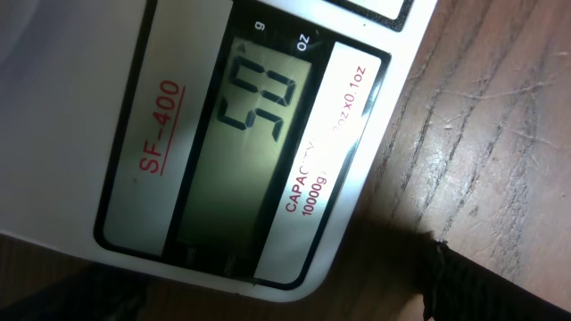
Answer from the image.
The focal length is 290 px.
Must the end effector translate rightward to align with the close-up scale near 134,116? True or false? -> False
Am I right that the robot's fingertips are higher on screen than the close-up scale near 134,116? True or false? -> False
